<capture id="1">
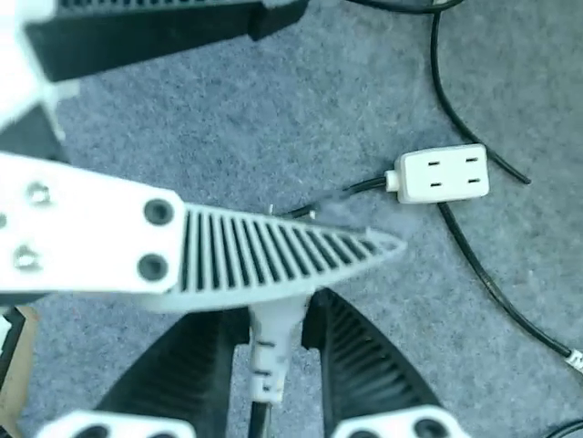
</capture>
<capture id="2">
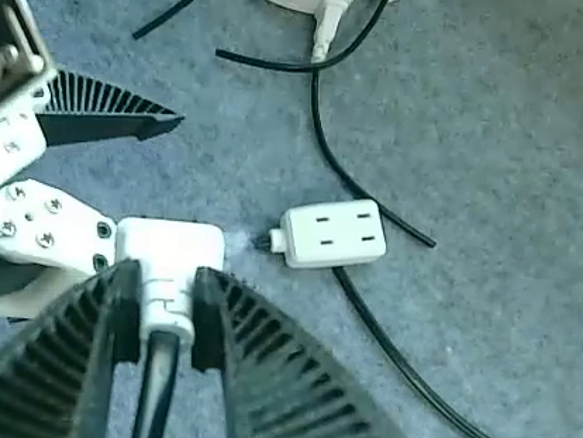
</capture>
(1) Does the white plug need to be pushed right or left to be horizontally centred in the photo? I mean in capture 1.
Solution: left
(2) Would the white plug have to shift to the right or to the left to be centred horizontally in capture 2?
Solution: right
